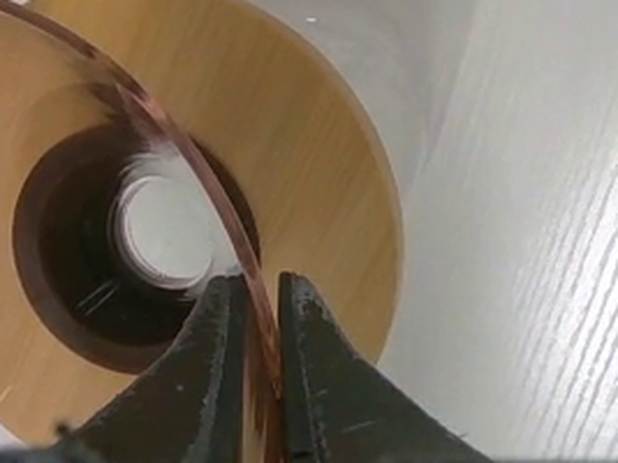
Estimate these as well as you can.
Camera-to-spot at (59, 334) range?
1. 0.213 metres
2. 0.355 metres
1
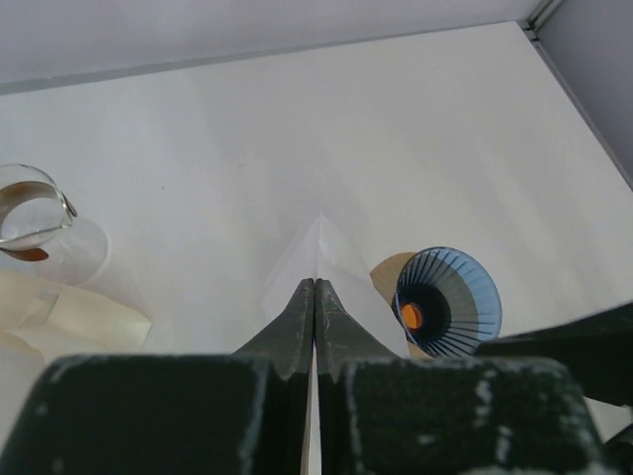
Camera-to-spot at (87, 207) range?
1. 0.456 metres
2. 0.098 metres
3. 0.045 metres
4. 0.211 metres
1
